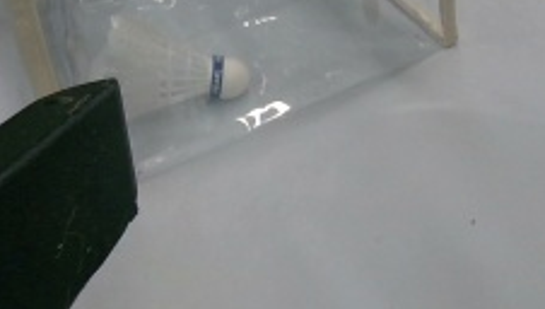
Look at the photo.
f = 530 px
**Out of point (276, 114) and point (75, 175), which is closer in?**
point (75, 175)

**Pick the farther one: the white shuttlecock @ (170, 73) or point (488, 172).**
the white shuttlecock @ (170, 73)

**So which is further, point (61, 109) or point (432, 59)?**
point (432, 59)

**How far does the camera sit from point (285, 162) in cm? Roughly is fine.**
29 cm

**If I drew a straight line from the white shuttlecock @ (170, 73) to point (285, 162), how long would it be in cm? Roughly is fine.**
9 cm

